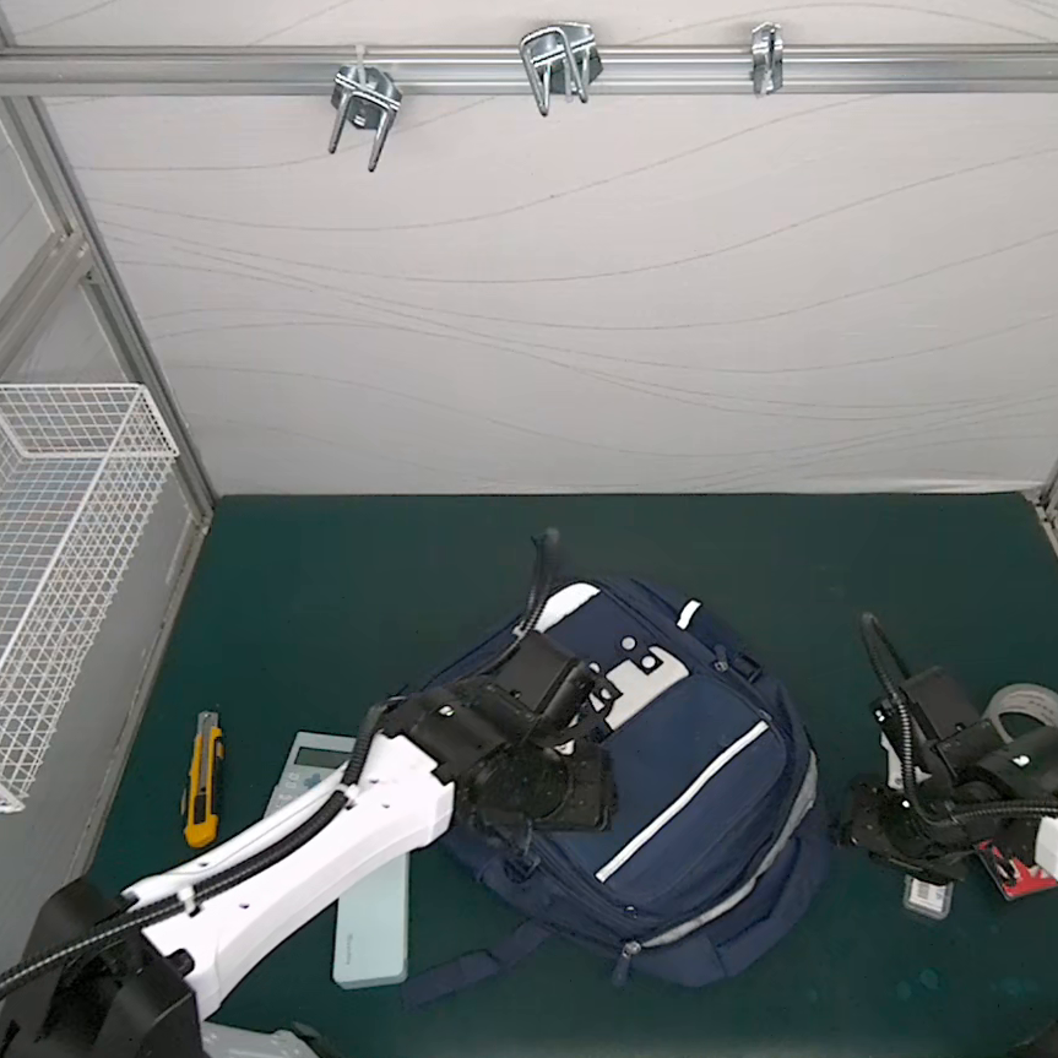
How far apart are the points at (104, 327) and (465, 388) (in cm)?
41.1
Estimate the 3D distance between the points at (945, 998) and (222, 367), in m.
1.057
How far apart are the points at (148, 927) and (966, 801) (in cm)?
48.5
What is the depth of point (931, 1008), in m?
0.836
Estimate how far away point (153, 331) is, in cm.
106.2
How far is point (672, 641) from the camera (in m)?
1.033
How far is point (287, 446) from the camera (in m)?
1.201
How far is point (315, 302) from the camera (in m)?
1.035
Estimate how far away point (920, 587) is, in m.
1.153
